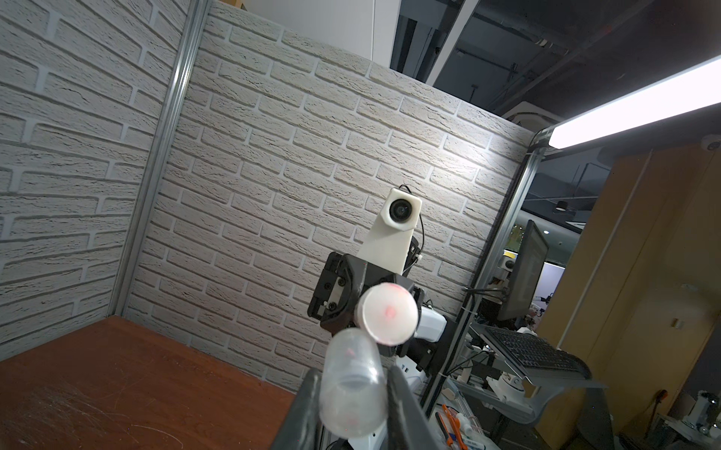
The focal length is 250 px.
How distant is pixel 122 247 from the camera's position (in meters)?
0.75

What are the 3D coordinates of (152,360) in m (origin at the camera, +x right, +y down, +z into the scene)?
(-0.538, 0.319, 0.671)

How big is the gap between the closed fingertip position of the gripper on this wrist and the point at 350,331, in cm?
1.5

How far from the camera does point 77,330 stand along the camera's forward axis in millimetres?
686

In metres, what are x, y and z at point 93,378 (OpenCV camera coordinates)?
(-0.591, 0.310, 0.569)

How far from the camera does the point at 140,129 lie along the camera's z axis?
0.67 m

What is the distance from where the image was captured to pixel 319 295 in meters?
0.25

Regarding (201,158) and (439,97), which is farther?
(201,158)

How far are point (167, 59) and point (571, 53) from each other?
2.39 metres

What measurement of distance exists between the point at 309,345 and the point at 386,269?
2.045 feet

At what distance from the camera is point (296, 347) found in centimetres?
78.6

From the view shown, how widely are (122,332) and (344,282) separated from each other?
0.83 metres

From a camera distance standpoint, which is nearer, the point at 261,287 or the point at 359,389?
the point at 359,389

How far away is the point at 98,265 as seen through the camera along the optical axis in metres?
0.70

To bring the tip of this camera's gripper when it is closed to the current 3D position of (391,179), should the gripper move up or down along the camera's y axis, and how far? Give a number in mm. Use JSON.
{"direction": "up", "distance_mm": 190}

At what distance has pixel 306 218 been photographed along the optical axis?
739 mm

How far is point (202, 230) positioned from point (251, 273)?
0.19 metres

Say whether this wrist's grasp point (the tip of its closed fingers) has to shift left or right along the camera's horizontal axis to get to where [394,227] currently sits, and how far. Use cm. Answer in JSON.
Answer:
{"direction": "right", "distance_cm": 3.9}

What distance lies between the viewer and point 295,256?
0.75 m

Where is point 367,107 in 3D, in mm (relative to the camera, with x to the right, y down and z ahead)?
(34, -318, 692)

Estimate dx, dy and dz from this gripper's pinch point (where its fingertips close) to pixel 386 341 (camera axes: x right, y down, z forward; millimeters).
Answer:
(15, -2, 24)

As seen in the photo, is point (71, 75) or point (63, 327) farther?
point (63, 327)

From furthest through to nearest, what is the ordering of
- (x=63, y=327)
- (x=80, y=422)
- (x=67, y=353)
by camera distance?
(x=63, y=327)
(x=67, y=353)
(x=80, y=422)

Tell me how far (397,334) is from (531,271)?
696 millimetres

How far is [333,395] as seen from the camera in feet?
0.26

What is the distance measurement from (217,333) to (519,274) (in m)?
0.86

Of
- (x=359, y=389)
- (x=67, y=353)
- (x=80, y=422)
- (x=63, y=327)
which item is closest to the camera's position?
(x=359, y=389)
